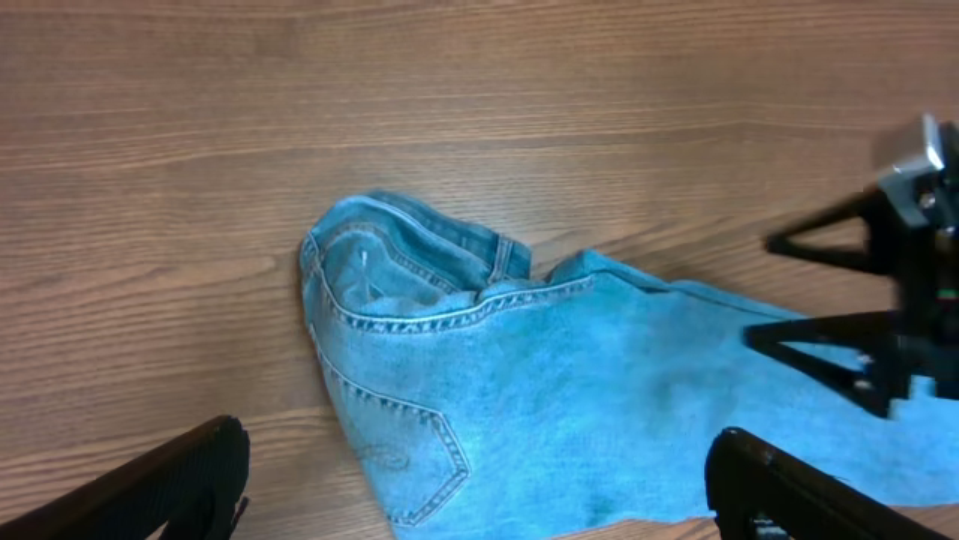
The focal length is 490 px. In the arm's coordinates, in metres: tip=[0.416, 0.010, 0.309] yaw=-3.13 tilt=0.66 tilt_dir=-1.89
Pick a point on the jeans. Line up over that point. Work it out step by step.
Jeans: at (537, 398)
Spot straight below the gripper: (386, 374)
Error right in the image ~ 0.124 m
Error up in the image ~ -0.020 m
Image right, in the arm's axes = (cos(yaw), sin(yaw)) = (cos(-3.13), sin(-3.13)) = (-1.000, -0.012)
Image up, in the arm's axes = (-sin(yaw), cos(yaw)) = (0.012, -1.000)
Move = error right * image right + error up * image up = 0.124 * (-1.000, -0.012) + (-0.020) * (0.012, -1.000) = (-0.124, 0.019) m
Target = tip + move = (0.416, 0.010) + (-0.124, 0.019) = (0.292, 0.029) m
Length of the move = sqrt((-0.124)**2 + 0.019**2) = 0.125 m
Already lined up (within 0.02 m)? 0.125 >= 0.02, so no
